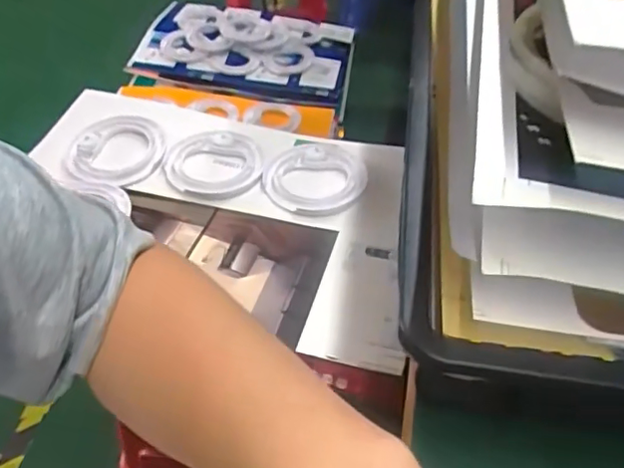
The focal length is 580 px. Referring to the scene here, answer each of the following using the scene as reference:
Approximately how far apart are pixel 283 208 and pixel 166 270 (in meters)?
0.43

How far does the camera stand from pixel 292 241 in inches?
27.65

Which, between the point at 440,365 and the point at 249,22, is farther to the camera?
the point at 249,22

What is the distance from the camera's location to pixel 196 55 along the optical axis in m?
1.49

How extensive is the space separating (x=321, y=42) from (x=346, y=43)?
0.07 metres

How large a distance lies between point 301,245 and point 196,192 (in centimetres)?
15.8

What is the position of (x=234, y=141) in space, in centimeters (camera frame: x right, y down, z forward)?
(-10.5, -12.6, 79.2)

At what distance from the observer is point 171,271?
1.037 feet

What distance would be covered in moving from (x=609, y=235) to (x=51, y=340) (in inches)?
10.22

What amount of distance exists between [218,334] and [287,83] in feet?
4.08

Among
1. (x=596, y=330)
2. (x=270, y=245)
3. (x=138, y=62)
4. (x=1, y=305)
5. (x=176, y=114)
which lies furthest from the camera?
(x=138, y=62)

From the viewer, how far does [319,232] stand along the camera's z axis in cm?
71.6

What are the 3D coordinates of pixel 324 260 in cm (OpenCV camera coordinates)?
(1.4, 3.1, 67.3)

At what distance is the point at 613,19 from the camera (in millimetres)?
241

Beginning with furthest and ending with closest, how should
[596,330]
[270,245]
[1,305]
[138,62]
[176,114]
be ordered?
[138,62] → [176,114] → [270,245] → [596,330] → [1,305]

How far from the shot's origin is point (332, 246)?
2.283ft

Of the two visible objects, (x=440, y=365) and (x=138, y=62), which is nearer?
(x=440, y=365)

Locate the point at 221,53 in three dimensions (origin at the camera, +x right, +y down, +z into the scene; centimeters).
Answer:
(-22.6, -45.4, 145.7)

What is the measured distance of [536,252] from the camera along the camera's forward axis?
0.27 metres

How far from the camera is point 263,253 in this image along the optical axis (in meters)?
0.69

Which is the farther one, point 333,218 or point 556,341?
point 333,218

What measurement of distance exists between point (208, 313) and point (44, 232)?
86 millimetres

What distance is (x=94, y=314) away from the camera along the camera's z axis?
290 millimetres
